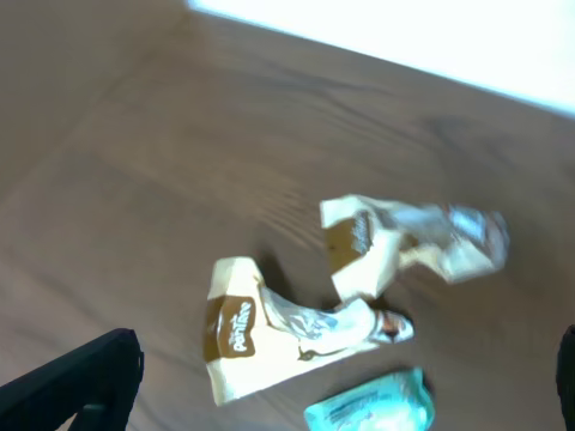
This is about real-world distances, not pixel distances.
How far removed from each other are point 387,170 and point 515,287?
0.711 feet

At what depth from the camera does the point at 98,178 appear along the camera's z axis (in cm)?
60.3

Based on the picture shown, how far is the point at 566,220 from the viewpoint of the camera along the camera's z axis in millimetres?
446

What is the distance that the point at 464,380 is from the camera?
387 mm

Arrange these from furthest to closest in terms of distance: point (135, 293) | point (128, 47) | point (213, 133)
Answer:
point (128, 47) > point (213, 133) > point (135, 293)

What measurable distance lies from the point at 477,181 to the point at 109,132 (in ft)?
1.842

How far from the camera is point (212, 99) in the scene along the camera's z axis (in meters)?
0.645

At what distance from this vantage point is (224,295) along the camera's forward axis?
42.9cm

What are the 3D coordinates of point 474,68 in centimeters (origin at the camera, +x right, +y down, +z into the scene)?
(27.8, -21.8, 55.1)

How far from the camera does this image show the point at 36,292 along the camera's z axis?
52.8cm

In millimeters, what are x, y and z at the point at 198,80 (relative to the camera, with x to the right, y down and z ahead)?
(-148, -227, 672)

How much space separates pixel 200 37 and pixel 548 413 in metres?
0.764

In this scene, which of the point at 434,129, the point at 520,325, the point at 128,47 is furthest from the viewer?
the point at 128,47

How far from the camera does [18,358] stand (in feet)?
1.602

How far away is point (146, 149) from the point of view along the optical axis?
0.616 metres

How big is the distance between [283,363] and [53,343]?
0.285m

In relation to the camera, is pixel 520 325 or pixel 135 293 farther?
pixel 135 293

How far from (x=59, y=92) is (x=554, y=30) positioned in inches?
27.54

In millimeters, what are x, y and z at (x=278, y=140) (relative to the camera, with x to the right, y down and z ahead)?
(-12, -111, 582)

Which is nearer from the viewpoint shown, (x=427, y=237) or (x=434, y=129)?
(x=427, y=237)

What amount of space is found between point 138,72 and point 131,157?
7.52 inches

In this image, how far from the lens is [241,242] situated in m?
0.511

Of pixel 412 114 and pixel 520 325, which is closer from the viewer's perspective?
pixel 520 325
